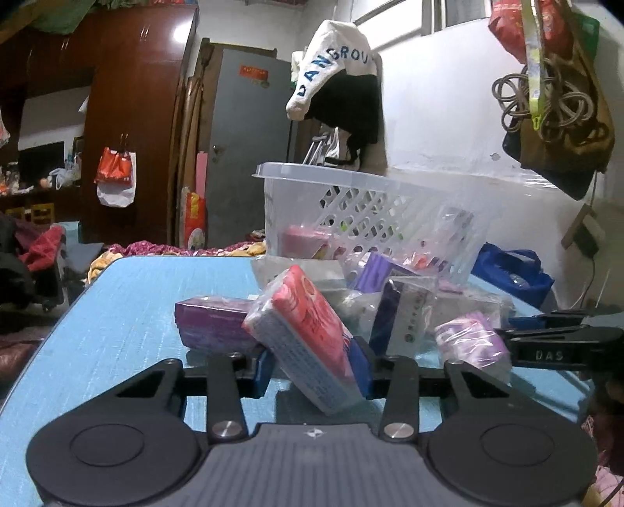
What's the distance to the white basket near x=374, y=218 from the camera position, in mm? 258 mm.
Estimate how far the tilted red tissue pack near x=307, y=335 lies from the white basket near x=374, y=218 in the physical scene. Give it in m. 0.167 m.
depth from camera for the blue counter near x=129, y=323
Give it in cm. 20.1 cm.
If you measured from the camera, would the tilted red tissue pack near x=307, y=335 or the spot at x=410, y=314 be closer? The tilted red tissue pack near x=307, y=335.
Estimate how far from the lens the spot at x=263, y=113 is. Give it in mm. 2381 mm.
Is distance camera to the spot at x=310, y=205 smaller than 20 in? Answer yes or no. Yes.
